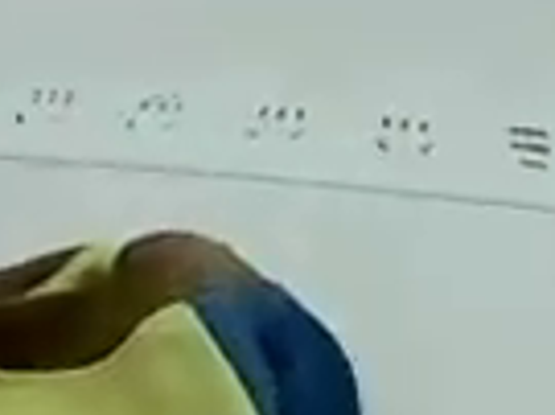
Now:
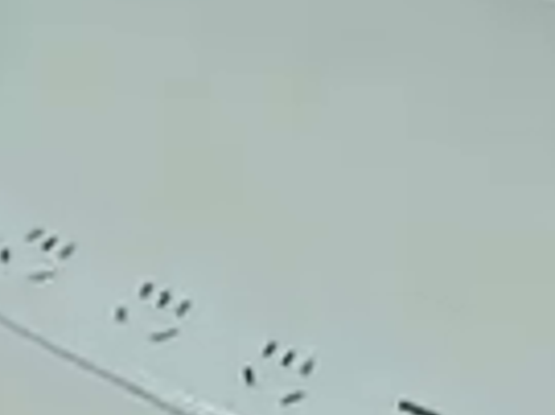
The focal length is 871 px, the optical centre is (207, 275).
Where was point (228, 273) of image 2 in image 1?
[320, 82]
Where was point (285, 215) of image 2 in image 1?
[342, 31]
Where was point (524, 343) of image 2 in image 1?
out of view
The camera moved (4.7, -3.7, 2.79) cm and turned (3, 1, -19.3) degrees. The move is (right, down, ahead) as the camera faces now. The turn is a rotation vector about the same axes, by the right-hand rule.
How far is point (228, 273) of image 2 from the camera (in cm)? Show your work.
Same point in image 1: (320, 82)
Lens distortion: small
Corrected for the turn = (320, 82) rotated by (-3, -1, 19.3) degrees = (353, 174)
Disparity in x = 353 - 228 = 125 px
Pixels from centre = 353 - 207 = 146 px
Depth = (focal length * move right - pixels from centre * move ahead) / disparity = (871 * 4.7 - 146 * 2.79) / 125 = (4093.7 - 407.34) / 125 = 3686.36 / 125 = 29.5 cm
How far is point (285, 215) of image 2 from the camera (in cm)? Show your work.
Same point in image 1: (342, 31)
Lens distortion: too large to triangulate
Depth: about 31.9 cm
